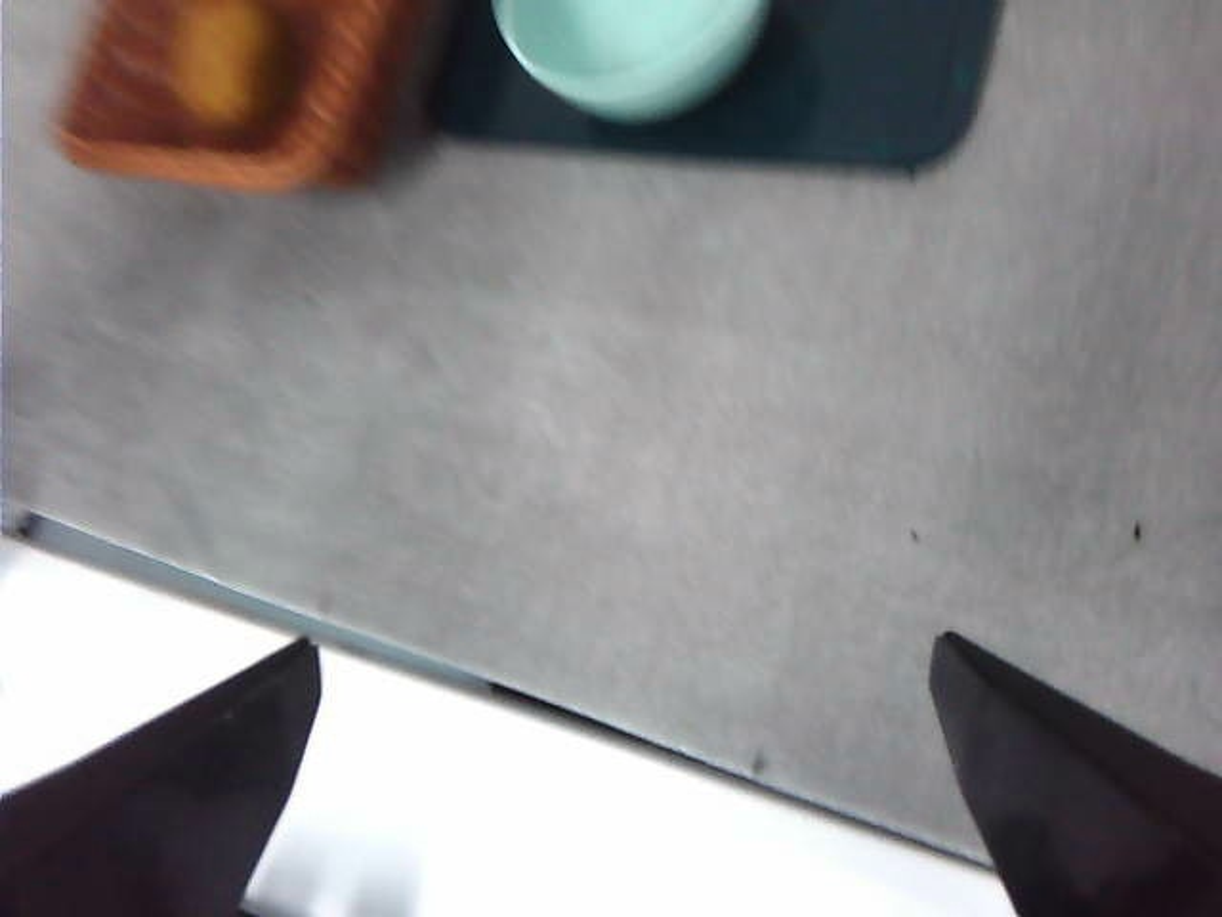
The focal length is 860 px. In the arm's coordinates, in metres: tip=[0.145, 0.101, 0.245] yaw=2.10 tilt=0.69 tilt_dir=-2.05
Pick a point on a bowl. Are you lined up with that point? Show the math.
Bowl: pixel (631, 46)
Where the gripper would land if lowered vertically: (865, 642)
Gap right in the image ~ -0.095 m
Gap up in the image ~ 0.273 m
Image right, in the arm's axes = (cos(yaw), sin(yaw)) = (cos(2.10), sin(2.10)) = (-0.505, 0.863)
Image up, in the arm's axes = (-sin(yaw), cos(yaw)) = (-0.863, -0.505)
Move = gap right * image right + gap up * image up = -0.095 * (-0.505, 0.863) + 0.273 * (-0.863, -0.505) = (-0.188, -0.220) m
Target = tip + move = (0.145, 0.101) + (-0.188, -0.220) = (-0.043, -0.119) m
Distance to move = sqrt((-0.188)**2 + (-0.220)**2) = 0.289 m
Lined up (within 0.02 m)? 0.289 >= 0.02, so no
